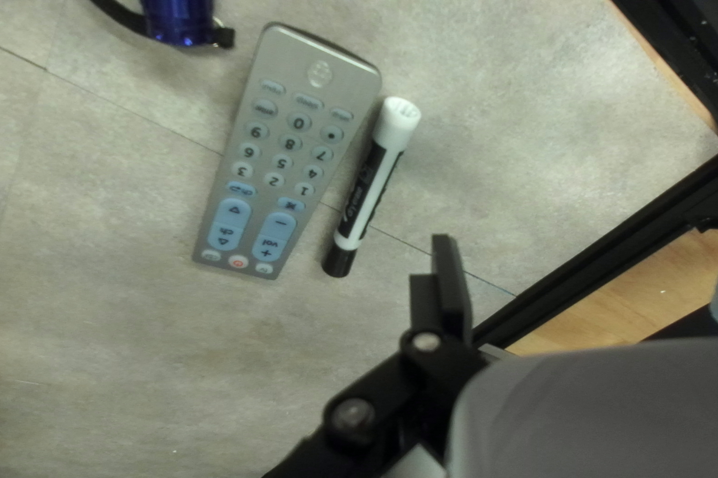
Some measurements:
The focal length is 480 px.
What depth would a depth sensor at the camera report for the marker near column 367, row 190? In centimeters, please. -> approx. 24.5 cm
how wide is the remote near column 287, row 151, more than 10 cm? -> no
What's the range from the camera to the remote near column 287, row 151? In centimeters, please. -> approx. 21.3 cm
